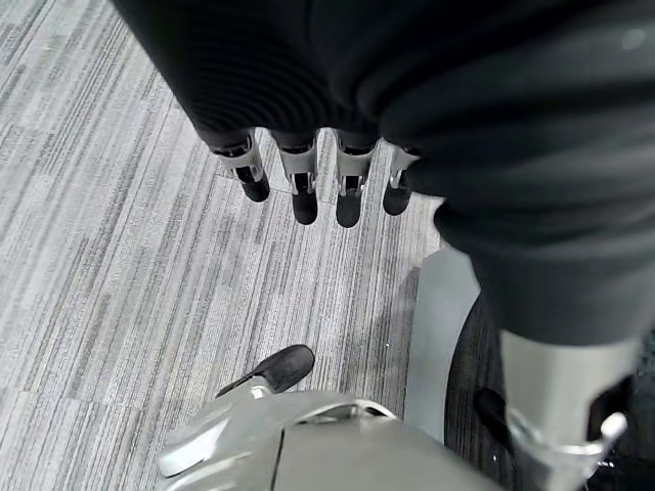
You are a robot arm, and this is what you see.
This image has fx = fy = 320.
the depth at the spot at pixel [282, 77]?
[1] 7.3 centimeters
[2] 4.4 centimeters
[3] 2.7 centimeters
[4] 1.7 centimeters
[1] 7.3 centimeters
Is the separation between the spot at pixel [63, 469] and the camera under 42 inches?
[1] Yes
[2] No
[1] Yes
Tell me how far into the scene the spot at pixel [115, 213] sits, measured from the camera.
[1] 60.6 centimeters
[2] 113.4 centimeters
[1] 60.6 centimeters
